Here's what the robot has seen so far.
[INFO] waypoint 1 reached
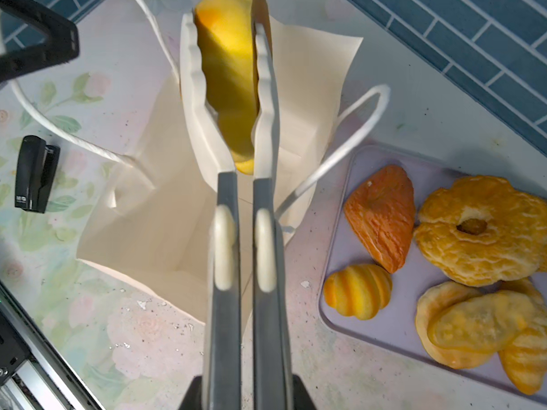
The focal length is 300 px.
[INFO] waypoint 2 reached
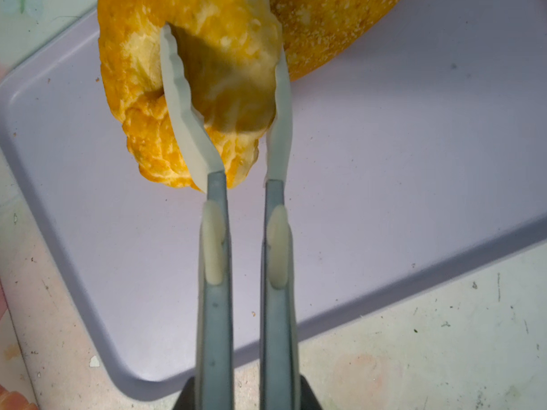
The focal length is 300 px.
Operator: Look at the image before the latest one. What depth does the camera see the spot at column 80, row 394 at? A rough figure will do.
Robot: 383 mm
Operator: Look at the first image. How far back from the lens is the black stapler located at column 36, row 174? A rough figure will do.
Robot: 408 mm
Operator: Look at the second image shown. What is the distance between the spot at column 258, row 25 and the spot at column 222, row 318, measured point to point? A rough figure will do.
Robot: 100 mm
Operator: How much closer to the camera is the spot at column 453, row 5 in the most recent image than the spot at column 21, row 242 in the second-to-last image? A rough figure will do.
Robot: 206 mm
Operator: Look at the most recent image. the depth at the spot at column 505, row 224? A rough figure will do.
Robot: 218 mm
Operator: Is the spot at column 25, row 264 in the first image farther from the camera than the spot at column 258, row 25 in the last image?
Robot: yep
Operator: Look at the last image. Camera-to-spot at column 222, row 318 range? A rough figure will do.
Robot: 73 mm
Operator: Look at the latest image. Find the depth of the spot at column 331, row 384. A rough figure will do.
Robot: 234 mm
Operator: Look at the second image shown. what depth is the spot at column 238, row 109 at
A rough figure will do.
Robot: 126 mm
